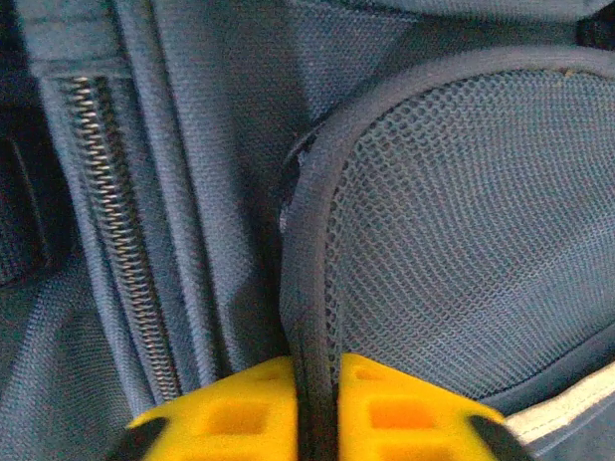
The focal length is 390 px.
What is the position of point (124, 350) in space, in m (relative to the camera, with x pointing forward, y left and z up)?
(0.090, 0.042, -0.028)

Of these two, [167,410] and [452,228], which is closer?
[167,410]

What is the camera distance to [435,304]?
10.6cm

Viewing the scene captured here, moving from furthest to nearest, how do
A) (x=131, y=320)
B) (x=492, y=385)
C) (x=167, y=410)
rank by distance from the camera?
(x=492, y=385)
(x=131, y=320)
(x=167, y=410)

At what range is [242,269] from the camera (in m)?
0.086

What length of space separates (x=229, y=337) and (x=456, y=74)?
0.077m

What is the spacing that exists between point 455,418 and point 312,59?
81mm

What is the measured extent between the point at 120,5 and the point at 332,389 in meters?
0.078

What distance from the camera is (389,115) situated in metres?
0.082

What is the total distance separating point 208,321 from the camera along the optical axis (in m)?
0.087

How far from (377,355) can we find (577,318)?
0.283ft

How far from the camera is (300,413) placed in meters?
0.073

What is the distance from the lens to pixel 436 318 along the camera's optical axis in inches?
4.23

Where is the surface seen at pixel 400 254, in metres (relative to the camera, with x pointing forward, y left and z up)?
(0.096, -0.023, -0.006)

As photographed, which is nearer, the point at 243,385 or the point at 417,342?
the point at 243,385

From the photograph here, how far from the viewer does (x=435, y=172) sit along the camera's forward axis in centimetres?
9.2

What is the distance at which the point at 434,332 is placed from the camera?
0.109m

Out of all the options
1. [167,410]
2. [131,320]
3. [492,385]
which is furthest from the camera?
[492,385]

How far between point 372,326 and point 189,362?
4.6cm

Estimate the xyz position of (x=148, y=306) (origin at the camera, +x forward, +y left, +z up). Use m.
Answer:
(0.085, 0.035, -0.017)

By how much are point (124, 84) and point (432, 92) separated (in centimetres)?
6.2

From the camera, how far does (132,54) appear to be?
0.068 m

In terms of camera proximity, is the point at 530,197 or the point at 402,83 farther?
the point at 530,197
